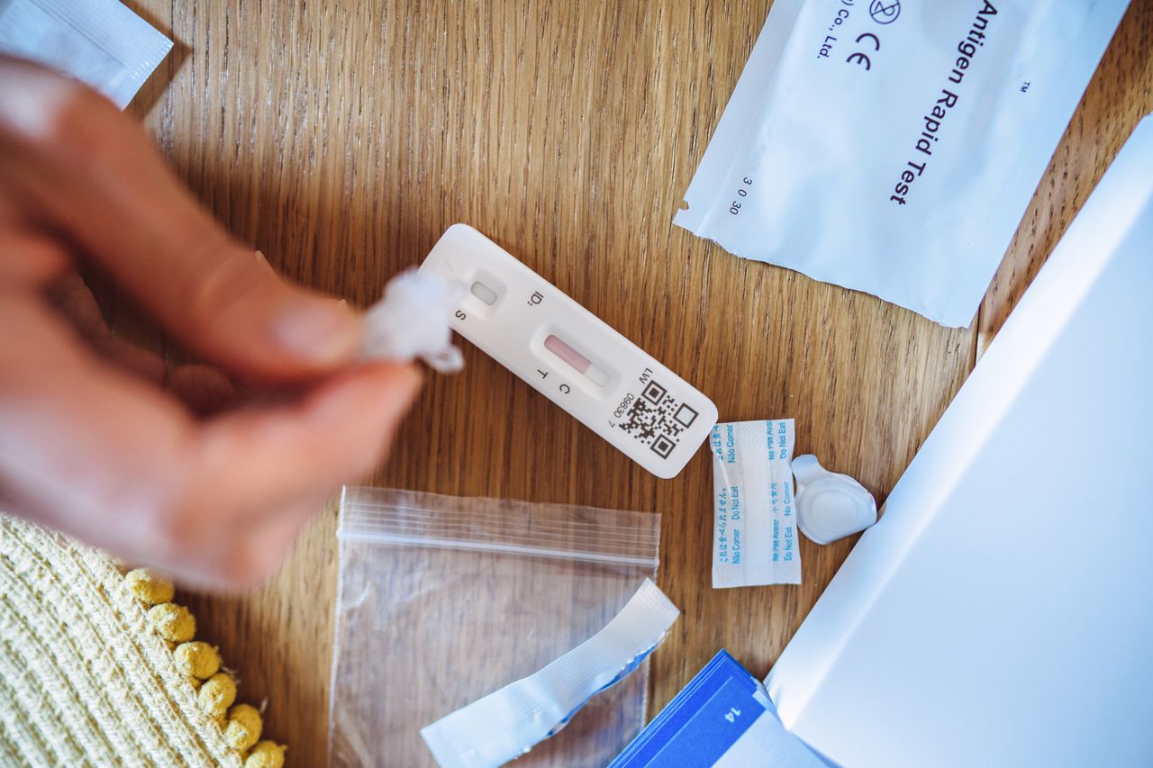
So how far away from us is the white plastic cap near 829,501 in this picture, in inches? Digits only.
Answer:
8.0
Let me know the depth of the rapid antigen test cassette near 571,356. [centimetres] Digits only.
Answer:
20.3
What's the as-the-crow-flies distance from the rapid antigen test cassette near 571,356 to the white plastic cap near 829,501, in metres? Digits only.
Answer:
0.062
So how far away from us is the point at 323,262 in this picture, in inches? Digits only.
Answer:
8.2
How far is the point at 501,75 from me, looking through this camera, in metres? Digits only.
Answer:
0.206
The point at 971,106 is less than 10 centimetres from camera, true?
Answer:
no
